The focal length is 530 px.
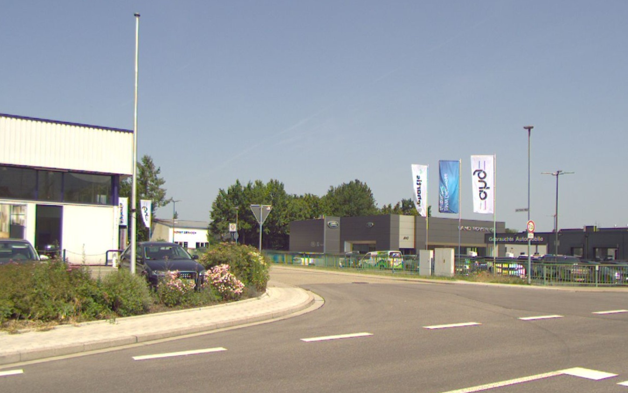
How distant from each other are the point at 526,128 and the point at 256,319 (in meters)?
20.6

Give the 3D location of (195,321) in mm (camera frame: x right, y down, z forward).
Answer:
(-2394, 2407, 10422)

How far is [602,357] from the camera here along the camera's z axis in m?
7.41

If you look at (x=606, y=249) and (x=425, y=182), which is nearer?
(x=425, y=182)

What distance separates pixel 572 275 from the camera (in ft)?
97.5

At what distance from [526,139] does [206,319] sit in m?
21.5

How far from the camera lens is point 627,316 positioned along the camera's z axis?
40.2 ft

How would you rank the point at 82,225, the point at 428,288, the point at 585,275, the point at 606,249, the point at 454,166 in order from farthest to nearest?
the point at 606,249 → the point at 454,166 → the point at 585,275 → the point at 82,225 → the point at 428,288

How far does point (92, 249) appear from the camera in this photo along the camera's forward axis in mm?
25323

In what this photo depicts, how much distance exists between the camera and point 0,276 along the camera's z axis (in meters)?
9.63

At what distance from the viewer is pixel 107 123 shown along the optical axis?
1010 inches

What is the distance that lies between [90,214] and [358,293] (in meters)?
15.1

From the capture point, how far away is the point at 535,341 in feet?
28.3

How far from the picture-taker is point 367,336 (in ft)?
30.0

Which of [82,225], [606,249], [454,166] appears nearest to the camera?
[82,225]

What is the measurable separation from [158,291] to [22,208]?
15.2m

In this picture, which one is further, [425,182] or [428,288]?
[425,182]

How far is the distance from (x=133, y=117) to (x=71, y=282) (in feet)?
12.6

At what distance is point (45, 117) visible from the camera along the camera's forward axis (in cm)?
2411

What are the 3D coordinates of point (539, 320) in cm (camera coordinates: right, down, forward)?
(472, 252, 1126)

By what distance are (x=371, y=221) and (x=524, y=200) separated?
140 ft

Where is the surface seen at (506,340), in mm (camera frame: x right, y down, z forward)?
(3147, 2281, 8751)

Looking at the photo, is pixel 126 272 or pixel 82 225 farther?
pixel 82 225
